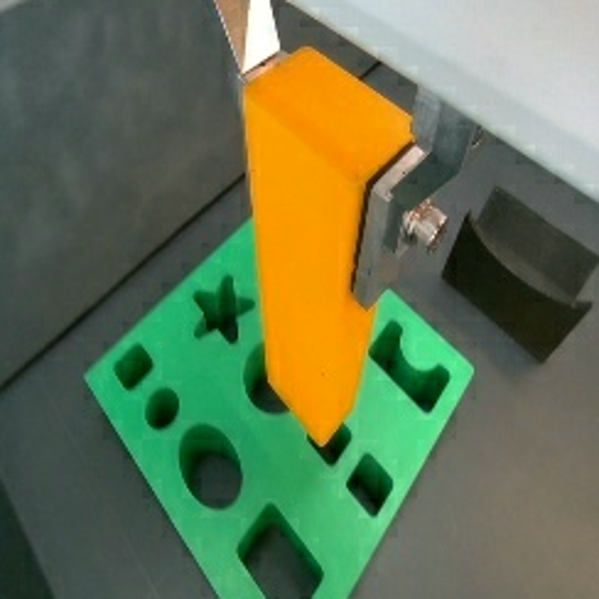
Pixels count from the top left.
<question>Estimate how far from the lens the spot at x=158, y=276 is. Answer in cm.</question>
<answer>about 41.2 cm</answer>
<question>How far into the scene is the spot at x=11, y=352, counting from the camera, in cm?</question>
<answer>about 34.7 cm</answer>
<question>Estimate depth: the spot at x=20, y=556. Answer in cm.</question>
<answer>about 28.0 cm</answer>
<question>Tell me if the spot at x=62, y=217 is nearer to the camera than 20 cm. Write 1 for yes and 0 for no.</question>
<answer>0</answer>
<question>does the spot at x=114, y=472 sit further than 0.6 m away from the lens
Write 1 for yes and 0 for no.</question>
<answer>0</answer>
